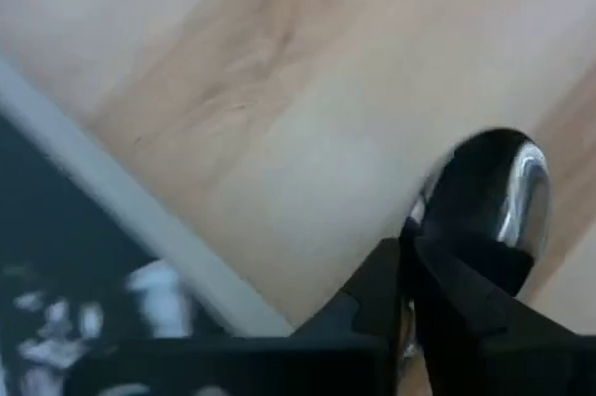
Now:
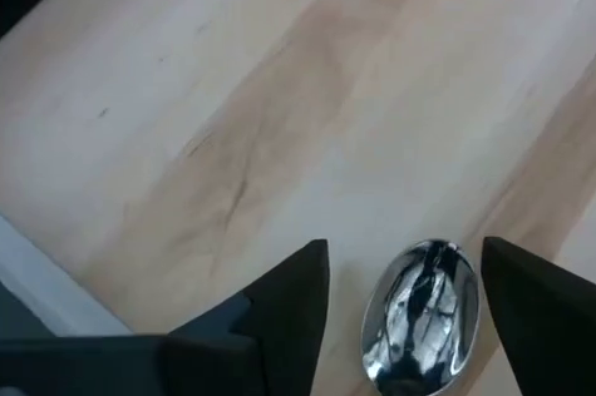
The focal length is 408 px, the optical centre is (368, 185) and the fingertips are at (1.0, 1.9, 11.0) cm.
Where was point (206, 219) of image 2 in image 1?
[239, 71]
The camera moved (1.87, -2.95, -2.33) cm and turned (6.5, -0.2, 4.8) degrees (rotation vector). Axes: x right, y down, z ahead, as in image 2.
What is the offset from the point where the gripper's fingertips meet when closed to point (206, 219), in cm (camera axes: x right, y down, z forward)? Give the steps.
Same point in image 1: (239, 71)
Lens distortion: small
Corrected for the turn = (239, 71) rotated by (-6.5, 0.2, -4.8) degrees = (237, 130)
Parallax in y = 130 - 219 = -89 px
Pixels from centre = 130 - 185 = -55 px
Depth = (focal length × move down - pixels from centre × move ahead) / parallax = (408 × (-2.95) - (-55) × (-2.33)) / (-89) = (-1203.6 - 128.15) / (-89) = -1331.75 / (-89) = 15.0 cm
Right of the camera = (x - centre x) × depth / focal length = (206 - 368) × 15.0 / 408 = -6.0 cm
Down from the camera = (y - centre y) × depth / focal length = (219 - 185) × 15.0 / 408 = 1.2 cm
Offset = (right, down, depth) - fingertips = (-6.0, 1.2, 15.0) - (1.0, 1.9, 11.0) = (-7.0, -0.7, 4.0) cm
Between the fingers? no
